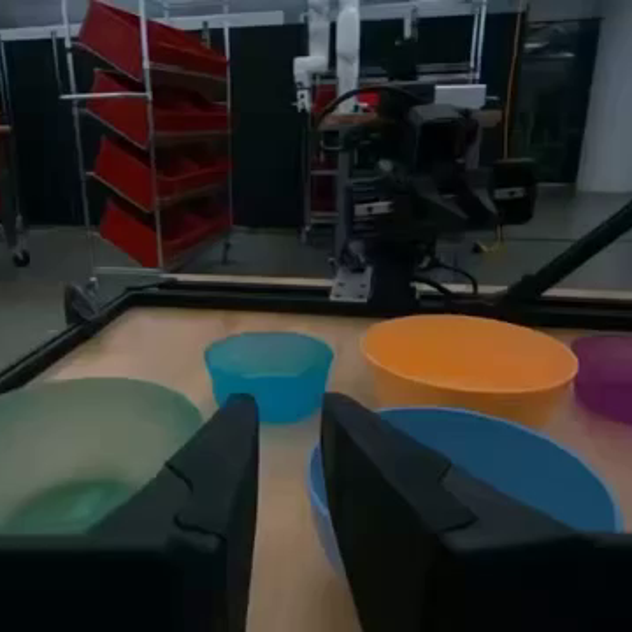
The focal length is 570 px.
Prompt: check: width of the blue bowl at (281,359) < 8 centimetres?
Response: Nope.

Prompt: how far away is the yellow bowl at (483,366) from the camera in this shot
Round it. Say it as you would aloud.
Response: Fifty-four centimetres.

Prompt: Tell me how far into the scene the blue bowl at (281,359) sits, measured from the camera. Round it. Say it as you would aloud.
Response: Fifty-seven centimetres.

